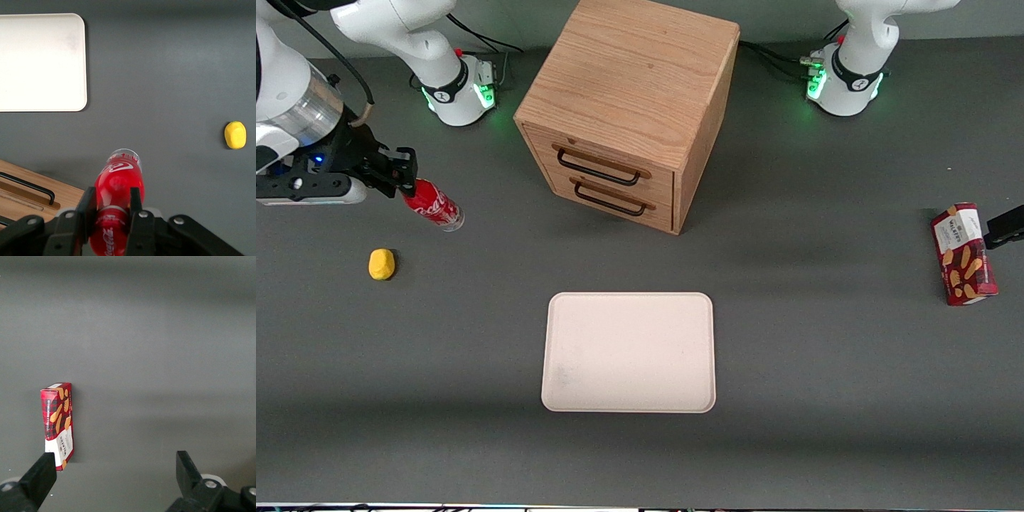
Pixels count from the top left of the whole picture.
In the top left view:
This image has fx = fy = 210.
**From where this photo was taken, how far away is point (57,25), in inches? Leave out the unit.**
22.0

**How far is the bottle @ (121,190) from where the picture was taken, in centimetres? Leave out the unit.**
17.2

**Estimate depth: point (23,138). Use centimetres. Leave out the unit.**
61.4

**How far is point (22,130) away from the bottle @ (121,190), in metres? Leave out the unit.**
0.540

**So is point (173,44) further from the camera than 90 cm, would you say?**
No

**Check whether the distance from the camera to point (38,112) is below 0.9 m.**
Yes

